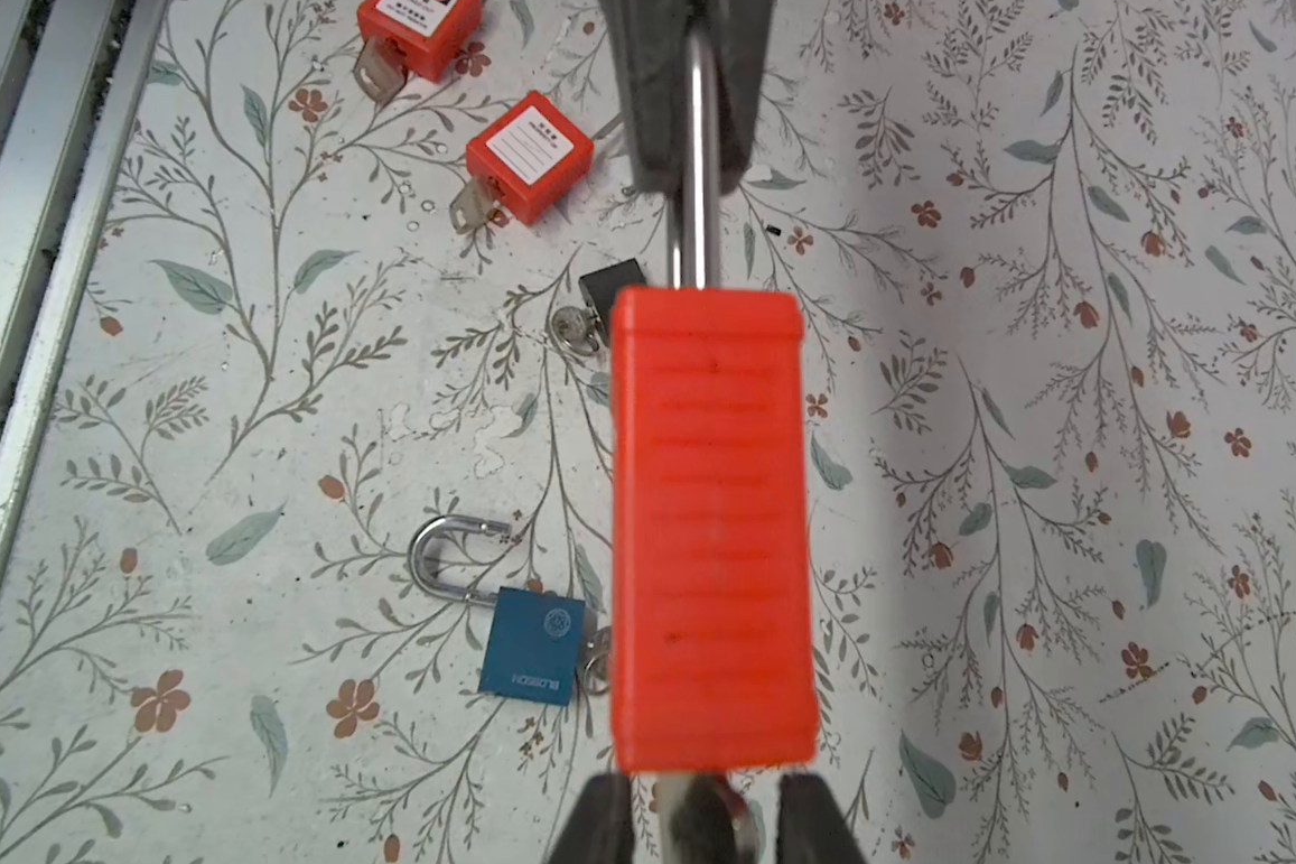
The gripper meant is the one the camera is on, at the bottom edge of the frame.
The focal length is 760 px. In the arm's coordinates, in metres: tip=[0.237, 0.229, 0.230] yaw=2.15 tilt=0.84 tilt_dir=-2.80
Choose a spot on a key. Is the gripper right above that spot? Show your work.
Key: pixel (711, 854)
Going straight down, the gripper lands at: (700, 815)
Error right in the image ≈ -0.002 m
Error up in the image ≈ -0.003 m
Image right, in the arm's axes = (cos(yaw), sin(yaw)) = (cos(2.15), sin(2.15)) = (-0.547, 0.837)
Image up, in the arm's axes = (-sin(yaw), cos(yaw)) = (-0.837, -0.547)
Move = error right × image right + error up × image up = -0.002 × (-0.547, 0.837) + (-0.003) × (-0.837, -0.547) = (0.004, 0.000) m
Goal = tip + move = (0.237, 0.229) + (0.004, 0.000) = (0.241, 0.229) m
Length of the move = √(0.004² + 0.000²) = 0.004 m
Lined up (within 0.02 m)? 0.004 < 0.02, so yes
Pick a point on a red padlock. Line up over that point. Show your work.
Red padlock: pixel (711, 527)
Going straight down, the gripper lands at: (700, 815)
Error right in the image ≈ -0.006 m
Error up in the image ≈ 0.029 m
Image right, in the arm's axes = (cos(yaw), sin(yaw)) = (cos(2.15), sin(2.15)) = (-0.547, 0.837)
Image up, in the arm's axes = (-sin(yaw), cos(yaw)) = (-0.837, -0.547)
Move = error right × image right + error up × image up = -0.006 × (-0.547, 0.837) + 0.029 × (-0.837, -0.547) = (-0.021, -0.021) m
Goal = tip + move = (0.237, 0.229) + (-0.021, -0.021) = (0.216, 0.208) m
Length of the move = √((-0.021)² + (-0.021)²) = 0.030 m
Lined up before the move (within 0.02 m)? 0.030 ≥ 0.02, so no
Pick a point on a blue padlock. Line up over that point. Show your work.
Blue padlock: pixel (534, 644)
Going straight down, the gripper lands at: (700, 815)
Error right in the image ≈ -0.012 m
Error up in the image ≈ 0.024 m
Image right, in the arm's axes = (cos(yaw), sin(yaw)) = (cos(2.15), sin(2.15)) = (-0.547, 0.837)
Image up, in the arm's axes = (-sin(yaw), cos(yaw)) = (-0.837, -0.547)
Move = error right × image right + error up × image up = -0.012 × (-0.547, 0.837) + 0.024 × (-0.837, -0.547) = (-0.014, -0.023) m
Goal = tip + move = (0.237, 0.229) + (-0.014, -0.023) = (0.223, 0.206) m
Length of the move = √((-0.014)² + (-0.023)²) = 0.027 m
Lined up before the move (within 0.02 m)? 0.027 ≥ 0.02, so no
